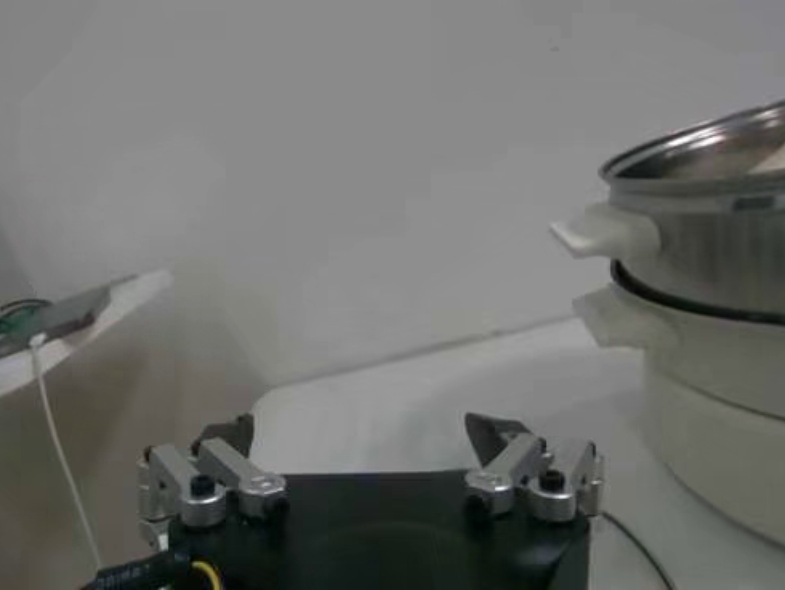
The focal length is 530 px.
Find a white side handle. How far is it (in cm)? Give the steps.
Position in the image: (611, 233)
Opposite edges: (551, 231), (657, 231)
Apparent size = 657 - 551 = 106 px
Real size: about 6.5 cm
Depth = focal length * real size / apparent size = 530 * 6.5 / 106 = 32.5 cm
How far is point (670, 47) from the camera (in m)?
0.576
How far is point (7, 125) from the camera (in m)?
0.707
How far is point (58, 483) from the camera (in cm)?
87.9
